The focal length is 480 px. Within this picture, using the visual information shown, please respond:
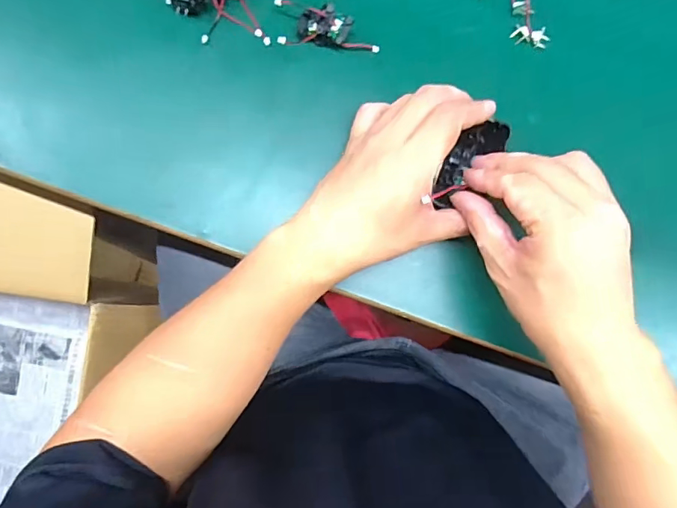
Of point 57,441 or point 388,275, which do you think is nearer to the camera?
point 57,441

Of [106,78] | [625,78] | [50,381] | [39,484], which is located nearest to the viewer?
[39,484]

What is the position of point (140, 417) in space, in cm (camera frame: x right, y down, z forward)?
(-12.9, 10.6, 30.0)

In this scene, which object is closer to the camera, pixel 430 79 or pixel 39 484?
pixel 39 484

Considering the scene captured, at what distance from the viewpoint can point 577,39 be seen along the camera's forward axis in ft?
1.334

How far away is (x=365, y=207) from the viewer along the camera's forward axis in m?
0.317

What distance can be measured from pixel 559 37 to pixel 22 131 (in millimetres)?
435

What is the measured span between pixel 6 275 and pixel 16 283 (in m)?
0.014

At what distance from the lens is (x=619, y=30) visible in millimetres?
404

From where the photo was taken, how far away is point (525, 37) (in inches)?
15.43

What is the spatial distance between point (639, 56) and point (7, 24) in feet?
1.638

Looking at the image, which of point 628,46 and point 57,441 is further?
point 628,46

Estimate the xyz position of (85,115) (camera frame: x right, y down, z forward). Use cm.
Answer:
(-20.0, -10.9, 37.1)

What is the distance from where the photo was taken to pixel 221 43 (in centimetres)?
37.8

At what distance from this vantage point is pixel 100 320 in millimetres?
503

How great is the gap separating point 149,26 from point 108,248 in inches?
21.27

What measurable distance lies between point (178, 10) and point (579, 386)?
38.8cm

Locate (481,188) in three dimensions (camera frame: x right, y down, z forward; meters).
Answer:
(0.095, -0.043, 0.328)

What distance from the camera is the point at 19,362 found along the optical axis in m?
0.606

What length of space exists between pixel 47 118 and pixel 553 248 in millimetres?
377

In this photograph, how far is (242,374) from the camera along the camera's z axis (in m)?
0.331

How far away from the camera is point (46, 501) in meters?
0.256

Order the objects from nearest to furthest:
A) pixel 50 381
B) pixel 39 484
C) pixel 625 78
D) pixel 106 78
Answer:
pixel 39 484 → pixel 106 78 → pixel 625 78 → pixel 50 381
